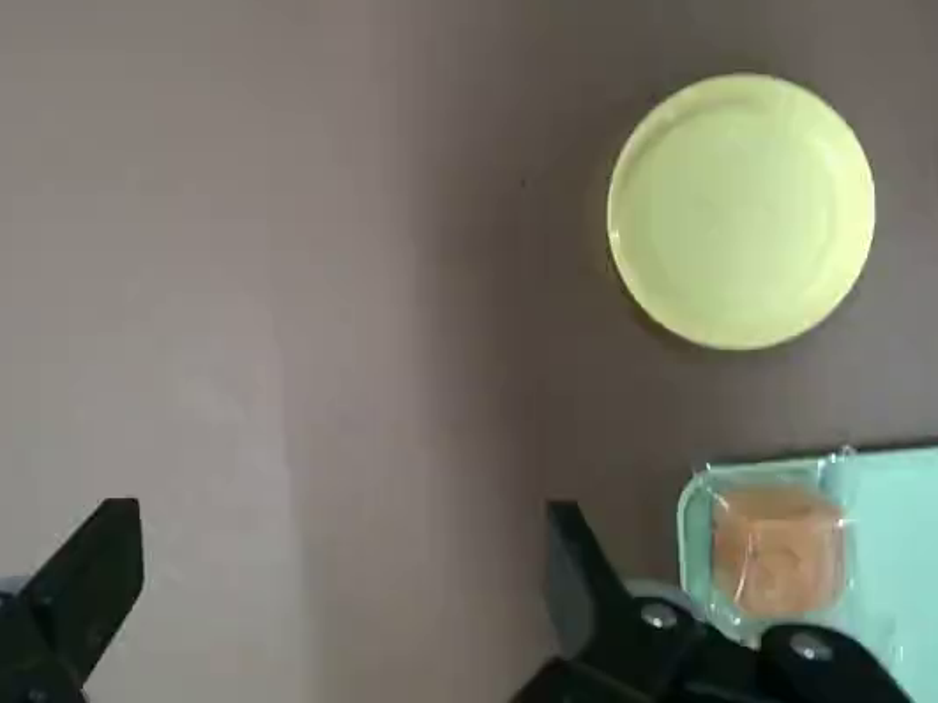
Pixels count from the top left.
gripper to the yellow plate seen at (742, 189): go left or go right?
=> right
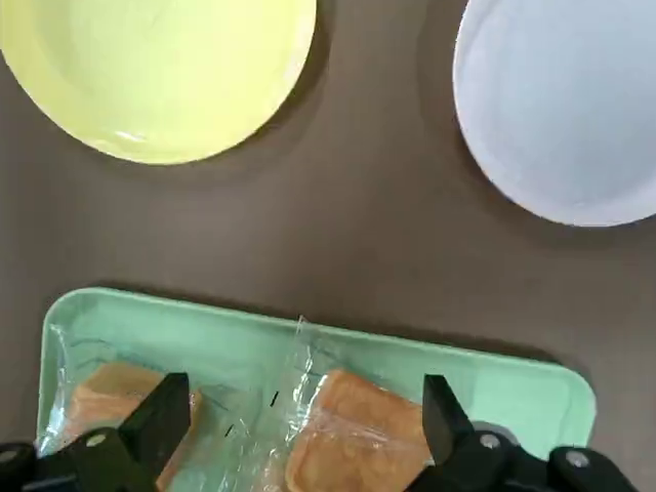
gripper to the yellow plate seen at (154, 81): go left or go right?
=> left
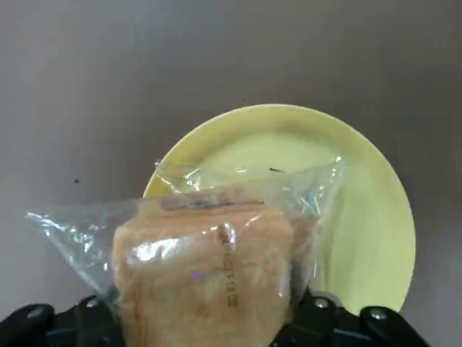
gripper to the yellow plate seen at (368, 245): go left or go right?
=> right
